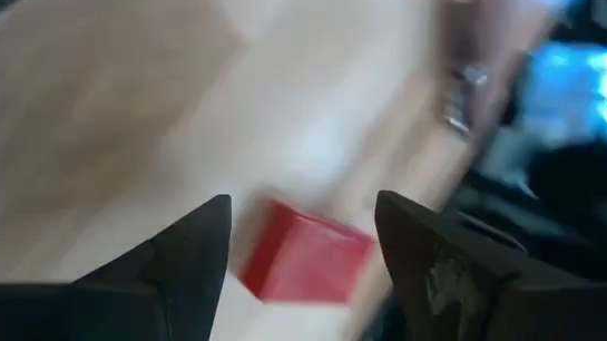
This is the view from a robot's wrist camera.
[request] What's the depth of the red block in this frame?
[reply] Approximately 13.9 centimeters.
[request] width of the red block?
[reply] Approximately 3.4 centimeters.
